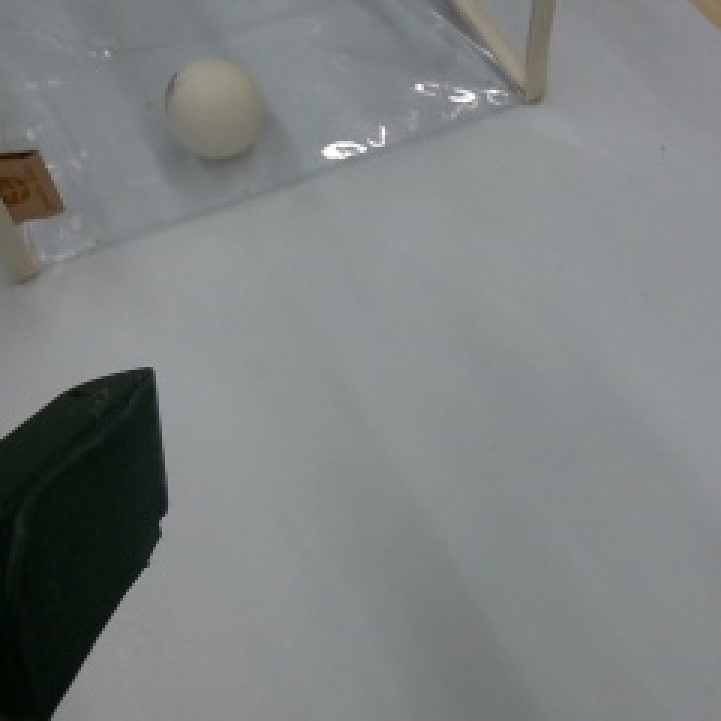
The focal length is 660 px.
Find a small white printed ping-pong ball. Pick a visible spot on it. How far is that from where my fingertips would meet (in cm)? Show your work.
Where the fingertips would meet: pixel (447, 397), depth ≈ 11.2 cm
Small white printed ping-pong ball: pixel (217, 112), depth ≈ 26.3 cm
Forward = object depth - fingertip depth = 26.3 - 11.2 = 15.1 cm
Right of the fingertips ≈ -8.0 cm
Down from the fingertips ≈ -10.6 cm
Straight-line distance = √(forward² + right² + down²) = √(15.1² + (-8.0)² + (-10.6)²) = 20.1 cm
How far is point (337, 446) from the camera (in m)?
0.23
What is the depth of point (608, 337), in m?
0.26
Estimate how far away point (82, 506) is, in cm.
6.9
